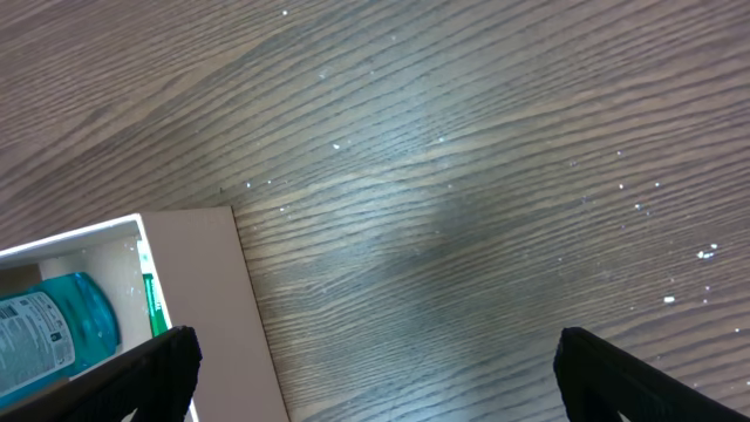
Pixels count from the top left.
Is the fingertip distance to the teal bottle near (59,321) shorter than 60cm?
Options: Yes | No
Yes

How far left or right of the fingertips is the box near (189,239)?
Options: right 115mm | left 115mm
left 115mm

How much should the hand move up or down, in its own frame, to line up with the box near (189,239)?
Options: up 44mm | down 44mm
down 44mm

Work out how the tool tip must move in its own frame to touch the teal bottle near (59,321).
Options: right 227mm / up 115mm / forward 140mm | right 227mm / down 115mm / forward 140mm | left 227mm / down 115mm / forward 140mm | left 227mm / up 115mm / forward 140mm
left 227mm / down 115mm / forward 140mm

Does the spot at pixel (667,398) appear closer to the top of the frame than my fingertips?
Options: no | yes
no

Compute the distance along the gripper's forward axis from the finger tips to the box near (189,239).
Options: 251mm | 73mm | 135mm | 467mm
135mm

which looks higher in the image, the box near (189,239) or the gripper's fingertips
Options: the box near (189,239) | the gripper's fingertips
the box near (189,239)

